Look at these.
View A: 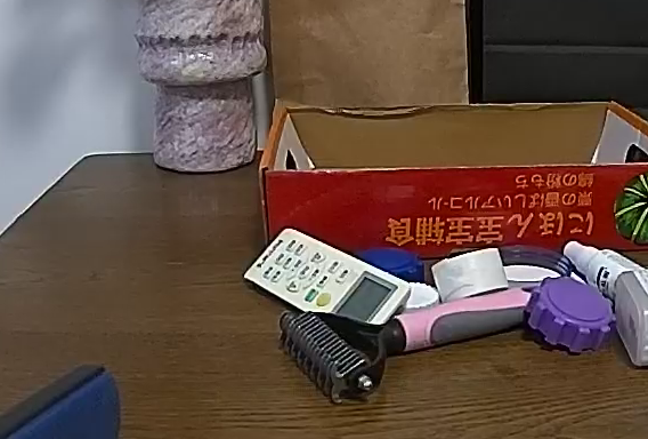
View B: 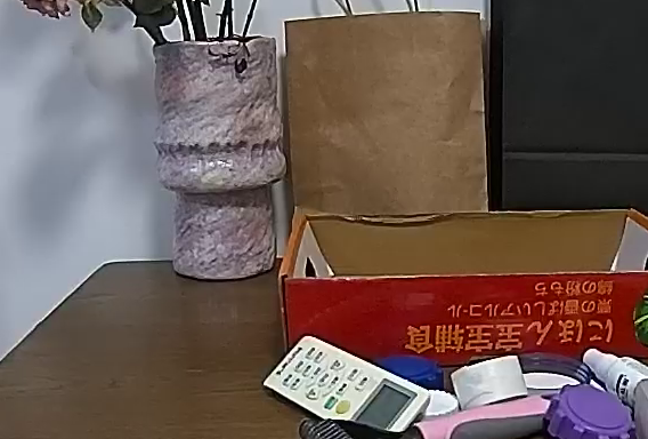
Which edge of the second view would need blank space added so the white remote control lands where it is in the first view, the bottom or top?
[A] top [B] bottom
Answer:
B
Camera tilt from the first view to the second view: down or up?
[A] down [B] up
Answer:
B
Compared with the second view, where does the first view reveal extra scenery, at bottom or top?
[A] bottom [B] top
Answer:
A
